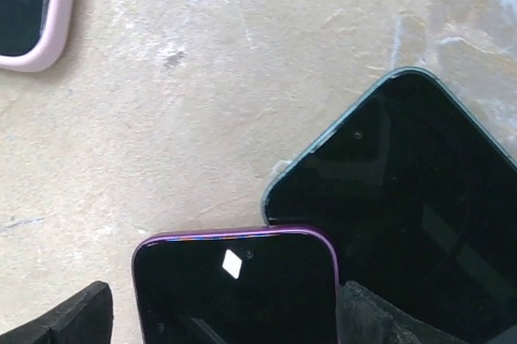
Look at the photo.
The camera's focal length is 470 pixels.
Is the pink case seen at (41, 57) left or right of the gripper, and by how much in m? left 0.063
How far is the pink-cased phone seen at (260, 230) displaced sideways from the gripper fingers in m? right 0.012
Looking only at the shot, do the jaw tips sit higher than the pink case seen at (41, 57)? no
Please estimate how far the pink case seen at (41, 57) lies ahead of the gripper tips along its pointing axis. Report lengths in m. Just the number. 0.068
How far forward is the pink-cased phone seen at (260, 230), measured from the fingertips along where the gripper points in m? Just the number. 0.020
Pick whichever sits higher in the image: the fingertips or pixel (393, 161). pixel (393, 161)
